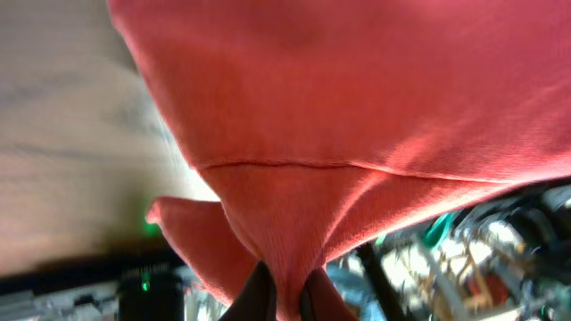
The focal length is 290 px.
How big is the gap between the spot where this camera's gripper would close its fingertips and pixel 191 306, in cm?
27.6

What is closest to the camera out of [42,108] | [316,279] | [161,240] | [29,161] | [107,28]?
[316,279]

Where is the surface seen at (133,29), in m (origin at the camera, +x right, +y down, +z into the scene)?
(-0.083, -0.071, 0.154)

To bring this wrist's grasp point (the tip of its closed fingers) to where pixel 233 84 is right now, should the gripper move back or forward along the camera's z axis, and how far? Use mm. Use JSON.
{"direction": "forward", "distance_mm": 81}

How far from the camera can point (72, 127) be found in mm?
185

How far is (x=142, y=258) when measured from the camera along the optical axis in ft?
1.018

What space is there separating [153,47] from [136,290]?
0.246 m

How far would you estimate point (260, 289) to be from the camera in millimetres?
66

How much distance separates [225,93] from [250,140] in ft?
0.107

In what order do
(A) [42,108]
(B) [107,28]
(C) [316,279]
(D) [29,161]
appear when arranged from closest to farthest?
(C) [316,279]
(B) [107,28]
(A) [42,108]
(D) [29,161]

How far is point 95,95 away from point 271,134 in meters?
0.109

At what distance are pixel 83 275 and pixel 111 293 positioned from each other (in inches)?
1.31

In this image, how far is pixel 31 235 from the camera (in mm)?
247

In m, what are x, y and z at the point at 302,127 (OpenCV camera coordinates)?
(0.009, -0.022, 0.185)

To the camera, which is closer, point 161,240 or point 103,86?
point 103,86

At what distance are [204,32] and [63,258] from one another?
10.51 inches

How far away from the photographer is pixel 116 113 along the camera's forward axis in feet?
0.610

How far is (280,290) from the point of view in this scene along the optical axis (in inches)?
2.90

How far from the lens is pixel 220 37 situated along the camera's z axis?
16.7 centimetres

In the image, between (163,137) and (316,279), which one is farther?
(163,137)

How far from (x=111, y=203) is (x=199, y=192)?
0.072 meters

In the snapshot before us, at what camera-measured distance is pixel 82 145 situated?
0.646 feet

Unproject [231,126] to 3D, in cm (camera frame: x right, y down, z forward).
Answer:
(-3.5, -2.1, 17.9)

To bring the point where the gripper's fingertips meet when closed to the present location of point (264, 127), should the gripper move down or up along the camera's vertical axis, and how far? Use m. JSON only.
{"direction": "up", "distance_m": 0.055}

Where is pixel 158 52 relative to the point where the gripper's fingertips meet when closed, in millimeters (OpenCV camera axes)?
(-73, -96, 69)

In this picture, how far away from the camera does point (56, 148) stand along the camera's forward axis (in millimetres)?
193

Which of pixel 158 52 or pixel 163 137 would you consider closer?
pixel 158 52
